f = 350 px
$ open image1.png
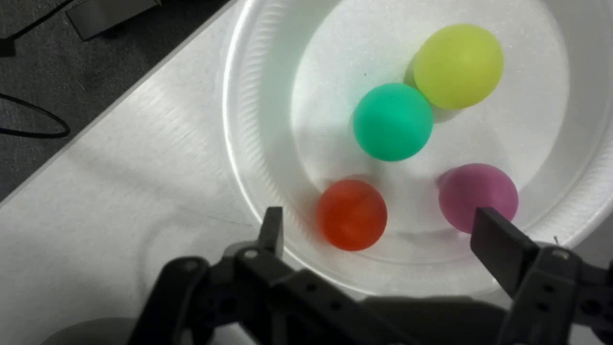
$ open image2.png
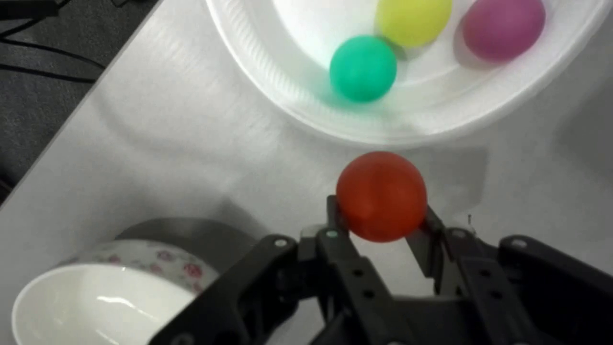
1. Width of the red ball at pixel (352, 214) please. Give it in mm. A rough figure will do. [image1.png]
around 40 mm
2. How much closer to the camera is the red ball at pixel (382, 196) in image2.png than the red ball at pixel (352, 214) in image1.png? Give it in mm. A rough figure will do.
45 mm
